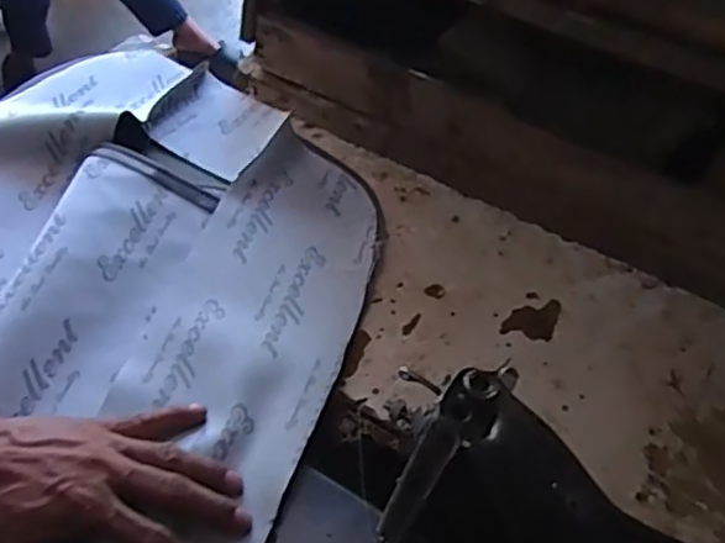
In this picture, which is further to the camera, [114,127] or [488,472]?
[114,127]

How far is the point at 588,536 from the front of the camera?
0.299 meters

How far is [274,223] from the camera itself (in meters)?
0.615

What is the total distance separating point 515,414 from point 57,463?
25.9cm

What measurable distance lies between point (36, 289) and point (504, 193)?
18.03 inches

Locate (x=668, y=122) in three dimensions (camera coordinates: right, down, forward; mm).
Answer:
(269, -131, 704)

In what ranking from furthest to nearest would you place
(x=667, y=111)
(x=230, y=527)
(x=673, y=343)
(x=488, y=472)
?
(x=667, y=111)
(x=673, y=343)
(x=230, y=527)
(x=488, y=472)

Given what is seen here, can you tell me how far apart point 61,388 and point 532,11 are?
0.488 meters

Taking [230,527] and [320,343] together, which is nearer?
[230,527]

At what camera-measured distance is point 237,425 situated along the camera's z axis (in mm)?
480

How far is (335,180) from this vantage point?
0.658 m

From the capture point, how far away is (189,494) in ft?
1.369

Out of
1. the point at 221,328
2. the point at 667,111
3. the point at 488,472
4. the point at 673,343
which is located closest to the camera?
the point at 488,472

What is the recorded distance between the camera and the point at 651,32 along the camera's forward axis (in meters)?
0.609

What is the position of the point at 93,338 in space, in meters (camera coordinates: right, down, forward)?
(-0.195, 0.049, 0.507)

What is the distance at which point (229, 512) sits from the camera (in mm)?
430

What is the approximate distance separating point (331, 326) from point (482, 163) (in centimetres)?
28.3

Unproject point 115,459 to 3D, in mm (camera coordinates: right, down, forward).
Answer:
(-146, 111, 413)

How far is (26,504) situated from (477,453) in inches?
9.97

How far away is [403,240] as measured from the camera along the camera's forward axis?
626mm

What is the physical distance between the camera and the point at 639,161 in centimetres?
71.8

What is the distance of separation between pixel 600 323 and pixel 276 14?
0.445 meters

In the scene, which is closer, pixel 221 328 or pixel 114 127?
pixel 221 328
